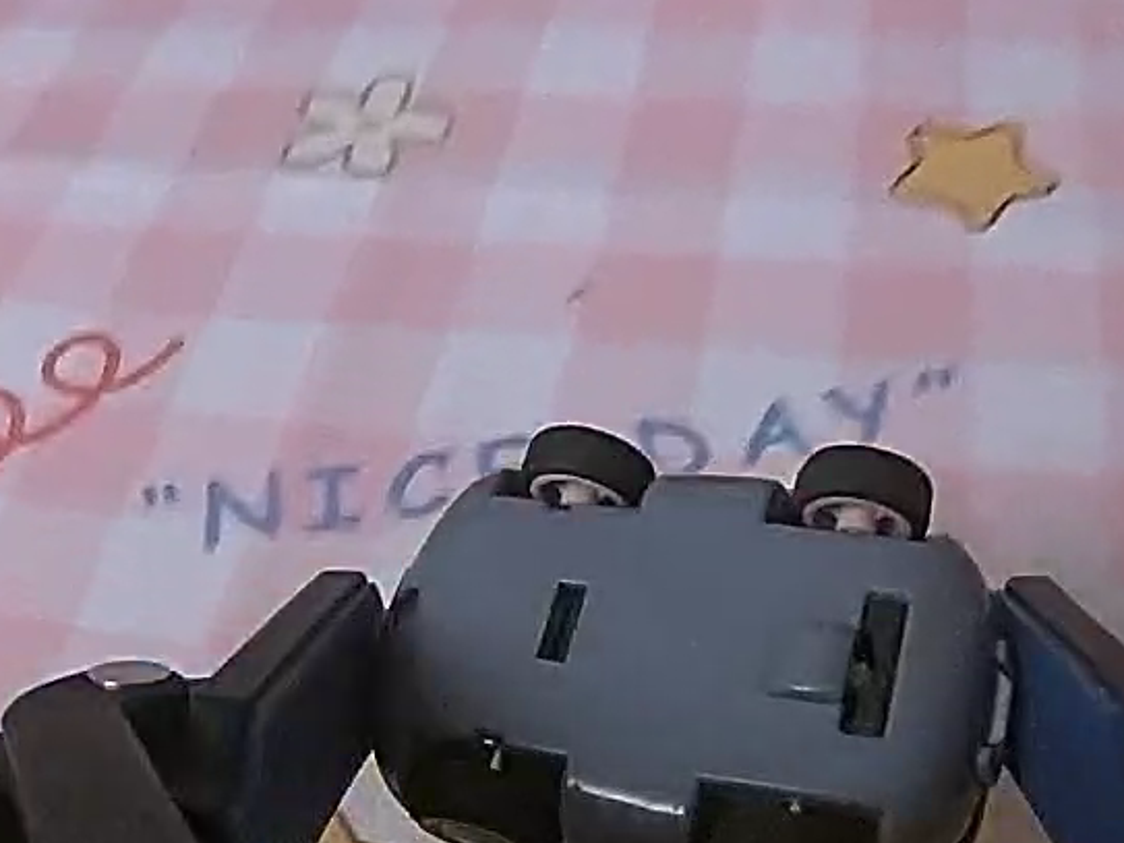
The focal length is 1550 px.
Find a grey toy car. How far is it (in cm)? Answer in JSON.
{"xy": [727, 682], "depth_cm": 12.7}
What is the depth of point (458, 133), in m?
0.366
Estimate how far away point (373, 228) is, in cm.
34.2
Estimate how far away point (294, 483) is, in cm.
29.1
